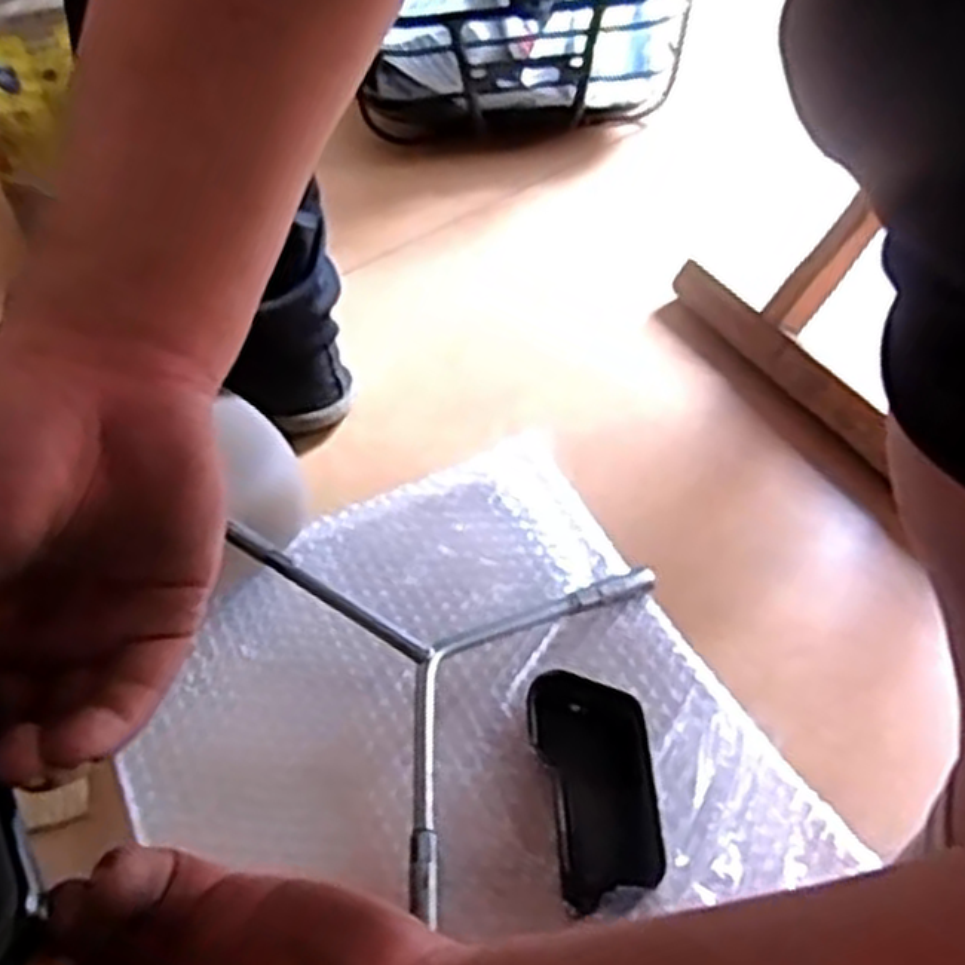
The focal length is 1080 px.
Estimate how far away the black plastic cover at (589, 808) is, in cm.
51.3
